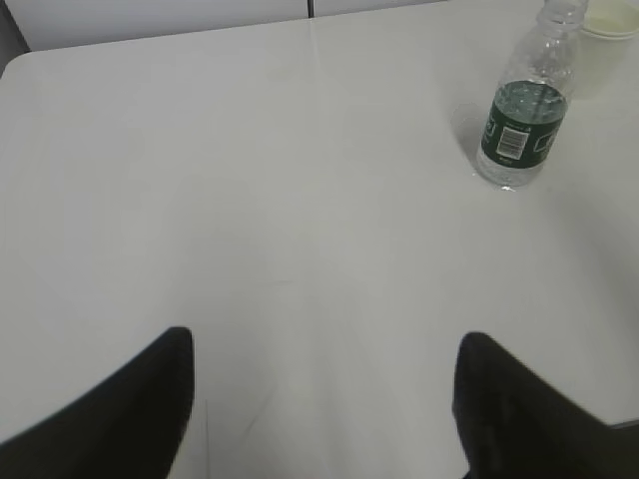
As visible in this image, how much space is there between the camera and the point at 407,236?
44.0cm

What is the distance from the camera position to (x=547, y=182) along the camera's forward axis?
479mm

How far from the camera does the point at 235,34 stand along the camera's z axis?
674 mm

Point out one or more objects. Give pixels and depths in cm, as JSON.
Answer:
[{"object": "cup", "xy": [609, 41], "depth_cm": 51.7}, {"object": "bottle", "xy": [526, 105], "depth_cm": 41.1}]

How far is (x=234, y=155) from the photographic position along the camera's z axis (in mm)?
517

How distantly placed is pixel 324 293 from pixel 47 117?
0.398 meters

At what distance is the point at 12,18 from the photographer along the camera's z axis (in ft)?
2.258

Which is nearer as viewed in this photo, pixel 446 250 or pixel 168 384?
pixel 168 384

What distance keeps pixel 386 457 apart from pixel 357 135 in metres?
0.325

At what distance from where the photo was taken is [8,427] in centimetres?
34.2

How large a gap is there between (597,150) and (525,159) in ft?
0.381

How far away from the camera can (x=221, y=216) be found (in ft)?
1.517

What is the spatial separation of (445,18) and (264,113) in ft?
1.020

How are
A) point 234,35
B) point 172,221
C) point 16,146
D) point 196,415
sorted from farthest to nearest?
1. point 234,35
2. point 16,146
3. point 172,221
4. point 196,415

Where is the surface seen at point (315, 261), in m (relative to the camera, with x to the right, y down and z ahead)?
(-0.004, 0.034, 0.425)

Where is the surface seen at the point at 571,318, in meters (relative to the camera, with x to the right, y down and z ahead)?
(0.195, 0.074, 0.383)

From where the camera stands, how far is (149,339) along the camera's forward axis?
0.383 metres

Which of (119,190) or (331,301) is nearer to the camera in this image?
(331,301)
